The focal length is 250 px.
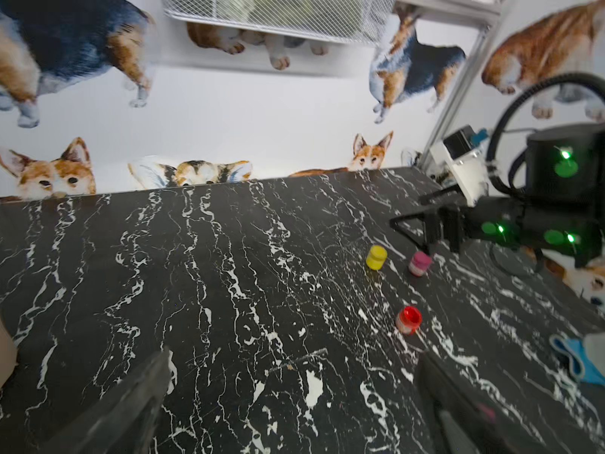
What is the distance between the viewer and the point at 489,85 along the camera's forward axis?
0.73 meters

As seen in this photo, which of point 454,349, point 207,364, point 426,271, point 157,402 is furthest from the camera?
point 426,271

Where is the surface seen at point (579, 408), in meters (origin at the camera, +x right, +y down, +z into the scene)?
(0.409, 0.250, 0.395)

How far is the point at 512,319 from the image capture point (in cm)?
49.4

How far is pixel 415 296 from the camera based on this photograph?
1.602 ft

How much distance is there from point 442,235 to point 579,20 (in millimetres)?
626

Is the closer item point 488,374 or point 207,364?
point 207,364

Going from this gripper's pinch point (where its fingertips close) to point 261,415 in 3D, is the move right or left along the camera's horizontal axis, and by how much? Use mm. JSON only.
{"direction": "left", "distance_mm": 48}

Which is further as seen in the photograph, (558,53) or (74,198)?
(558,53)

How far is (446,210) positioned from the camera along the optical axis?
0.34 meters

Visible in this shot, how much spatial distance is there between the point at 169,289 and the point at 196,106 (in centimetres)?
37.2

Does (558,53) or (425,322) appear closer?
(425,322)

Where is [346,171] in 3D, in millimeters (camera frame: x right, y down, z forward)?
(142, -172, 831)

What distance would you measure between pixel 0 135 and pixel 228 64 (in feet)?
1.40

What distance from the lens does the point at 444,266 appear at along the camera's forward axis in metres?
0.56

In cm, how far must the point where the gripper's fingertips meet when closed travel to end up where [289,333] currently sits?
31.5

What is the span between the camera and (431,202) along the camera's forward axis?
0.42 m

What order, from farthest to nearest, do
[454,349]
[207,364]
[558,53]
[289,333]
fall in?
[558,53]
[454,349]
[289,333]
[207,364]

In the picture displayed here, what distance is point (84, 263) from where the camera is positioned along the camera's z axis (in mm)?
411

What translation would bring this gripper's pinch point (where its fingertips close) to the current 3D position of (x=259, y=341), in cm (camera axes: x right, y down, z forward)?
(-6.1, 10.9, 27.9)

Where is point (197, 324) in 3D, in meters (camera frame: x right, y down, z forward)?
(-0.157, 0.135, 0.376)

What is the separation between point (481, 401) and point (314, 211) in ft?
1.82

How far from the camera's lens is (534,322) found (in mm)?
497

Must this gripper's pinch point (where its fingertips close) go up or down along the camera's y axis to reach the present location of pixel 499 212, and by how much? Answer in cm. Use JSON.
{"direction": "up", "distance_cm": 6.6}

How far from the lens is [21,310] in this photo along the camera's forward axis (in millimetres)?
344

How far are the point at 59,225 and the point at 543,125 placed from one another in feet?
3.58

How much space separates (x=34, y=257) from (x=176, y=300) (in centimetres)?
24.8
